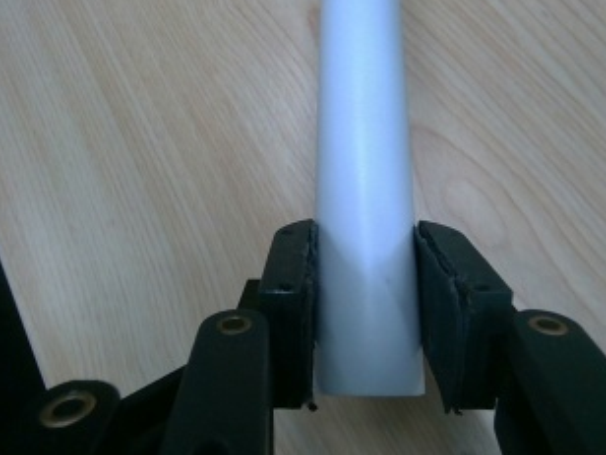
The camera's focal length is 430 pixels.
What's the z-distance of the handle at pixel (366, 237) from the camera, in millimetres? 91 millimetres
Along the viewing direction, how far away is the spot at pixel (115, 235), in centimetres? 13.7 centimetres
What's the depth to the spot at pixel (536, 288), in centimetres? 11.3 centimetres
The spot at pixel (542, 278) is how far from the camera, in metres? 0.113 metres
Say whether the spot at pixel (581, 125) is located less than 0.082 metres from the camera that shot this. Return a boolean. False
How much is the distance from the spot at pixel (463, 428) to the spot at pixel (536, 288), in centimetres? 4.2 centimetres
